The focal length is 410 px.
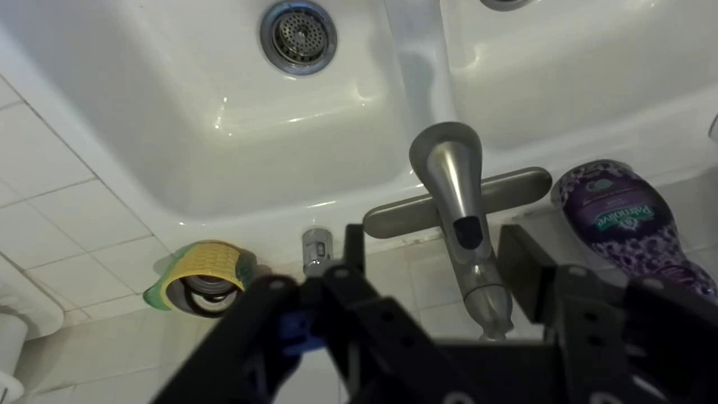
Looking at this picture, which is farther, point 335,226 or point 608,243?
point 335,226

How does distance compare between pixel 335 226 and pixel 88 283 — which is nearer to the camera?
pixel 335 226

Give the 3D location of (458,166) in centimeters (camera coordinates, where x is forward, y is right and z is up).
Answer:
(28.9, 6.9, 2.5)

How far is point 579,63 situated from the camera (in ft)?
1.996

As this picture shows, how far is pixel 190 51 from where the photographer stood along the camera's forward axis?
61.6 centimetres

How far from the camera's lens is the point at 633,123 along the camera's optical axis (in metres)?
0.517

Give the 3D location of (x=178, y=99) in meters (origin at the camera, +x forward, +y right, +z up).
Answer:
(0.640, -0.283, 0.160)

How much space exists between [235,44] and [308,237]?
1.009 feet

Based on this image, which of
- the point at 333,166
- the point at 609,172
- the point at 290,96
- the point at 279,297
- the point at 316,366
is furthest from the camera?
the point at 290,96

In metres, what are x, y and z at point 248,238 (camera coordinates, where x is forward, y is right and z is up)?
(0.593, -0.161, -0.051)

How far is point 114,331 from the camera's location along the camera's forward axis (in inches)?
26.65

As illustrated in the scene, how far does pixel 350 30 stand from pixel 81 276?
0.557 metres

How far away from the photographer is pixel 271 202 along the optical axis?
0.586 meters

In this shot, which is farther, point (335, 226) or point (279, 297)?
point (335, 226)

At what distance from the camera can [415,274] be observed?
0.589 meters

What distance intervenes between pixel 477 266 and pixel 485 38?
37.2 cm

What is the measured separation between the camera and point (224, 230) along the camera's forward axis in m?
0.580

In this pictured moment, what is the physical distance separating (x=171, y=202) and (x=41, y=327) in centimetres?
36.8

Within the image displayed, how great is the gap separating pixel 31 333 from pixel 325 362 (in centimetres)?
51.8

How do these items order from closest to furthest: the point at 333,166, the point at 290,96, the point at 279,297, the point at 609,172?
the point at 279,297
the point at 609,172
the point at 333,166
the point at 290,96

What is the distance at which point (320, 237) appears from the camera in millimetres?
579

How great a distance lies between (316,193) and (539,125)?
31.8 cm

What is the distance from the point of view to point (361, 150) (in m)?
0.625
